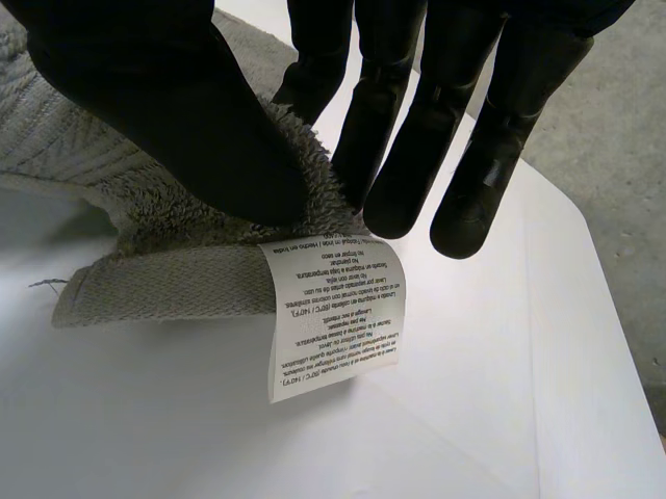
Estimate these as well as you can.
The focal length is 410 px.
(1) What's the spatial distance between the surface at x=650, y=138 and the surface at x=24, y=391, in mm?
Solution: about 702 mm
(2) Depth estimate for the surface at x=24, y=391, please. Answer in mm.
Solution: about 103 mm
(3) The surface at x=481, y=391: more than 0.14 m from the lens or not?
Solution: yes
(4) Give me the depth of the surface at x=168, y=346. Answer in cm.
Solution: about 13.2 cm
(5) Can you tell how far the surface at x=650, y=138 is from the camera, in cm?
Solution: about 54.8 cm
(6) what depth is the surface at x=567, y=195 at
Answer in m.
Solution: about 0.622 m
